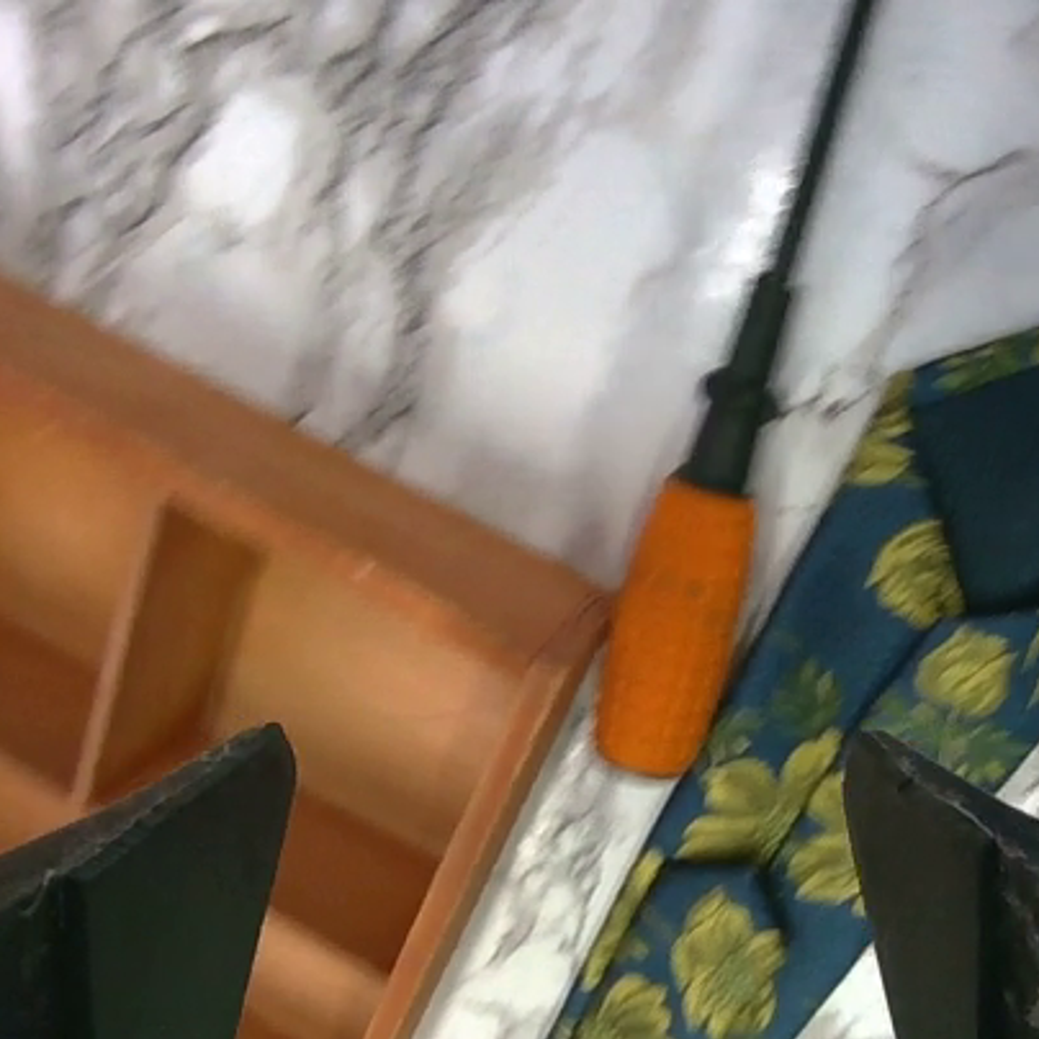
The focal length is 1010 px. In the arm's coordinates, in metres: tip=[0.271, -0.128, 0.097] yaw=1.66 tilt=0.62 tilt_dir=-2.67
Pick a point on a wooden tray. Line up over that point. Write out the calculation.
Wooden tray: at (65, 567)
Going straight down, the gripper lands at: (653, 635)
Error right in the image ≈ -0.160 m
Error up in the image ≈ 0.003 m
Image right, in the arm's axes = (cos(yaw), sin(yaw)) = (cos(1.66), sin(1.66)) = (-0.089, 0.996)
Image up, in the arm's axes = (-sin(yaw), cos(yaw)) = (-0.996, -0.089)
Move = error right × image right + error up × image up = -0.160 × (-0.089, 0.996) + 0.003 × (-0.996, -0.089) = (0.011, -0.160) m
New position = tip + move = (0.271, -0.128) + (0.011, -0.160) = (0.282, -0.288) m
Length of the move = √(0.011² + (-0.160)²) = 0.160 m
Lined up before moving (within 0.02 m)? 0.160 ≥ 0.02, so no
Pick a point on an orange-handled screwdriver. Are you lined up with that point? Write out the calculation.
Orange-handled screwdriver: at (677, 615)
Going straight down, the gripper lands at: (653, 635)
Error right in the image ≈ 0.005 m
Error up in the image ≈ 0.004 m
Image right, in the arm's axes = (cos(yaw), sin(yaw)) = (cos(1.66), sin(1.66)) = (-0.089, 0.996)
Image up, in the arm's axes = (-sin(yaw), cos(yaw)) = (-0.996, -0.089)
Move = error right × image right + error up × image up = 0.005 × (-0.089, 0.996) + 0.004 × (-0.996, -0.089) = (-0.004, 0.005) m
New position = tip + move = (0.271, -0.128) + (-0.004, 0.005) = (0.267, -0.123) m
Length of the move = √((-0.004)² + 0.005²) = 0.006 m
Lined up (within 0.02 m)? 0.006 < 0.02, so yes
